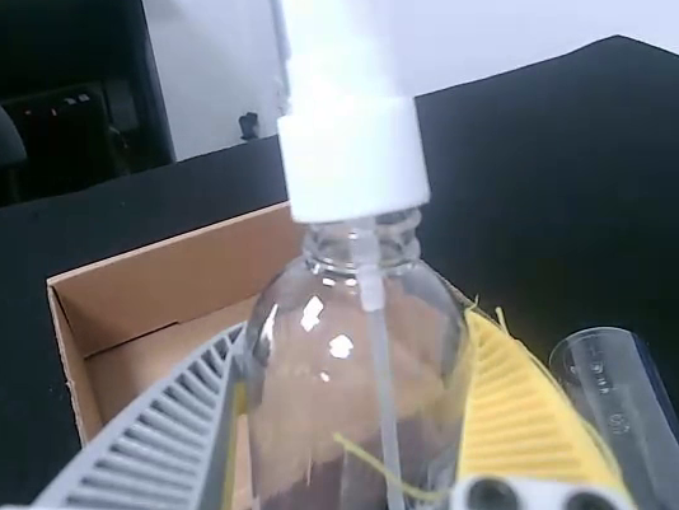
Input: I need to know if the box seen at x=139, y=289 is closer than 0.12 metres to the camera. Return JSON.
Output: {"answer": false}
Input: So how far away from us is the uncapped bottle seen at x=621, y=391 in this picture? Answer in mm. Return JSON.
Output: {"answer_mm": 278}
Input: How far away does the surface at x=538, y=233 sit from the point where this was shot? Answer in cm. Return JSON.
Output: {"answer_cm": 40.3}
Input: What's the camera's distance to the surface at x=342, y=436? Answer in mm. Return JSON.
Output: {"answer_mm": 99}
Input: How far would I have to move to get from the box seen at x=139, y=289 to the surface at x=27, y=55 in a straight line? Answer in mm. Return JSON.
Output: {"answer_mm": 1415}
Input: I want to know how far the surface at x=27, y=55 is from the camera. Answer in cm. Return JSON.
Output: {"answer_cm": 142.9}
